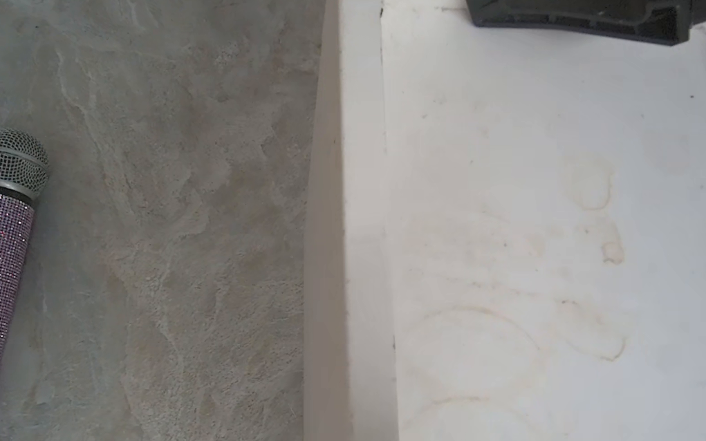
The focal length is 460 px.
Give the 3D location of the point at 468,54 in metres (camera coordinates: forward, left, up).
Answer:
(0.213, -0.049, 0.065)

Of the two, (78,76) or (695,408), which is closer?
(695,408)

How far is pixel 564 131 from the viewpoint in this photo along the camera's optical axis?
21.0 cm

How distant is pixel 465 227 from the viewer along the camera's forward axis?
0.600 ft

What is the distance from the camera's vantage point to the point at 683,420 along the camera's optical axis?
0.176 metres

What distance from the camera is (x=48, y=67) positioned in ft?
1.460

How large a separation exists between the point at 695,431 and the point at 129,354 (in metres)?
0.372

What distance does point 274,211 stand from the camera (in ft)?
1.402

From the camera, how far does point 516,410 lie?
0.536 feet

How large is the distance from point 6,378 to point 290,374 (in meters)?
0.224

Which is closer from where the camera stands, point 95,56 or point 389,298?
point 389,298

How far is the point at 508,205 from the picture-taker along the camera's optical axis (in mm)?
190

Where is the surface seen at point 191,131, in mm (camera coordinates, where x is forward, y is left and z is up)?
(444, 152, 74)

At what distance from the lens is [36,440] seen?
33.3 centimetres

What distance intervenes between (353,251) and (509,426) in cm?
8.7

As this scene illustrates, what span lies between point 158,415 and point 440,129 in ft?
1.009

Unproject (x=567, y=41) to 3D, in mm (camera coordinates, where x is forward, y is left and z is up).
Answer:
(229, -97, 75)

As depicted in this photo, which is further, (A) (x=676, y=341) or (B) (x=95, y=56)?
(B) (x=95, y=56)

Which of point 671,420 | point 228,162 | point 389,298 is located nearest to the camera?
point 389,298

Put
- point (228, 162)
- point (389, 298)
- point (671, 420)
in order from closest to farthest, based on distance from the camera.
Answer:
1. point (389, 298)
2. point (671, 420)
3. point (228, 162)

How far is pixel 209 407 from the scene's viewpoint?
36.1 cm

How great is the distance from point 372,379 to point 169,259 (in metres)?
0.321

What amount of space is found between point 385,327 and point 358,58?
85 millimetres
